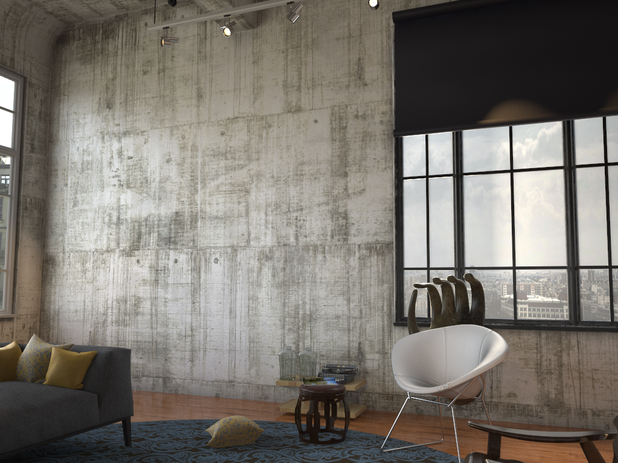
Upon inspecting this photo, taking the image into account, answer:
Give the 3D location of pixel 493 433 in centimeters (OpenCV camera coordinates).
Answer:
(100, 100, 290)

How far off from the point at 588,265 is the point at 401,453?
275 centimetres

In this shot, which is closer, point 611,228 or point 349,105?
point 611,228

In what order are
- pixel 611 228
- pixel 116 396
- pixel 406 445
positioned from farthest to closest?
1. pixel 611 228
2. pixel 406 445
3. pixel 116 396

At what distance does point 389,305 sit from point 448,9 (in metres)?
3.31

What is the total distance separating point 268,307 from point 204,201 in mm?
1628

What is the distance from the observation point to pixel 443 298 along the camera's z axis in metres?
5.35

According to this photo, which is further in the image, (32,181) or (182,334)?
(32,181)

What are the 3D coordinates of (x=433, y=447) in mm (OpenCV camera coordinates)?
(1044, 1676, 4504)

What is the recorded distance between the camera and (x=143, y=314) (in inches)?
280

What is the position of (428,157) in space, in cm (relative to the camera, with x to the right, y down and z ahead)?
(134, -104, 603)

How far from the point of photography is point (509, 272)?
5.64 m

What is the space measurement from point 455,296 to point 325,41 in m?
3.40

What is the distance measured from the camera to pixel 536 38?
561 centimetres

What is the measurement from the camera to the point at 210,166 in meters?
6.92

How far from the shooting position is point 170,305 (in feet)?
22.9

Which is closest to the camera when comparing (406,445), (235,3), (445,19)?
(406,445)

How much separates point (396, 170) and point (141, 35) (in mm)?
4182

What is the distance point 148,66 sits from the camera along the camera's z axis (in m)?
7.41

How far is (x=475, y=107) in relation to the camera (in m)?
5.77

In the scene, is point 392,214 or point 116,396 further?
point 392,214

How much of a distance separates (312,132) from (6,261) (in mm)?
4566

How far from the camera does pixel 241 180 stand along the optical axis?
6.75 m
